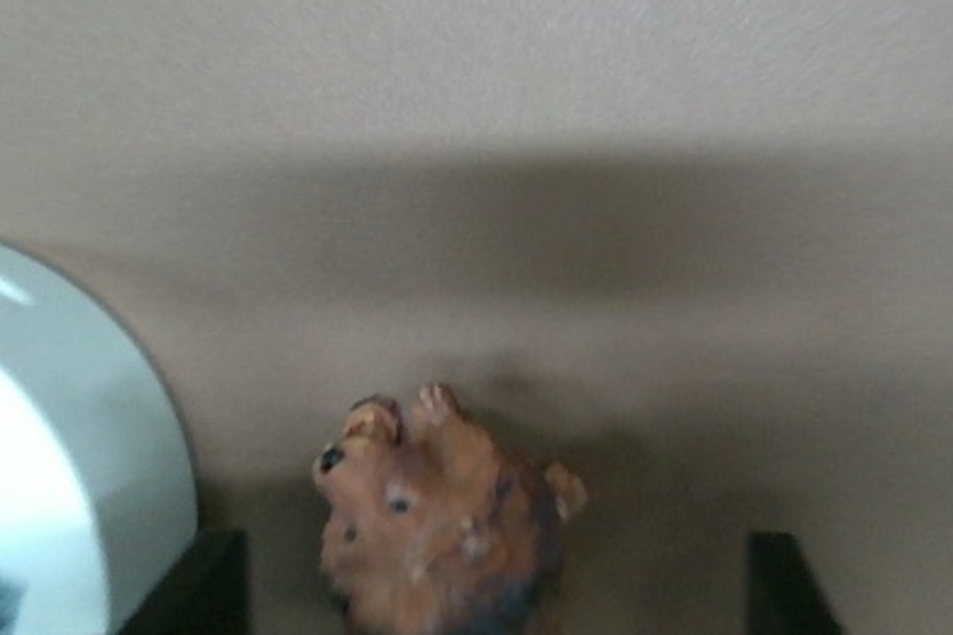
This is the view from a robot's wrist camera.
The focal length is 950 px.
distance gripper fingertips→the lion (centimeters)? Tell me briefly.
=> 3.6 cm away.
